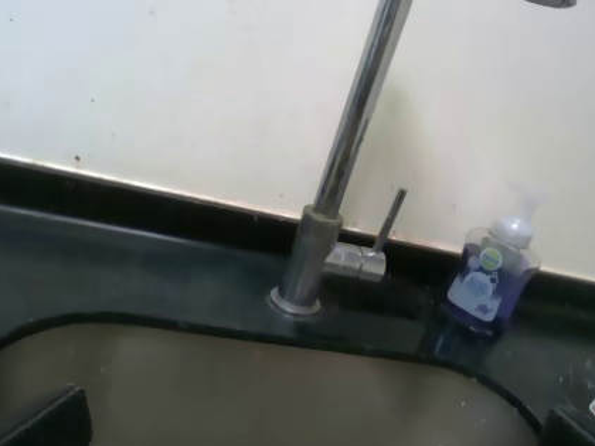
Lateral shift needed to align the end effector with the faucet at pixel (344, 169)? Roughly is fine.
2 cm to the right

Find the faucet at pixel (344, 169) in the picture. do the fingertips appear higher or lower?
Lower

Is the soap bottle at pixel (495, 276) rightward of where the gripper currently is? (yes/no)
Yes

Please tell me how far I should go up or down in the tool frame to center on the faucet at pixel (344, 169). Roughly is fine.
4 cm down

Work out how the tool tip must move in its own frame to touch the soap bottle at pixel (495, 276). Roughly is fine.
18 cm to the right, 17 cm down and 34 cm forward

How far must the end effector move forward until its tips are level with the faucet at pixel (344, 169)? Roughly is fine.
~30 cm

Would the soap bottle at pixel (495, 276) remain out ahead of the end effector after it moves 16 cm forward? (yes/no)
Yes

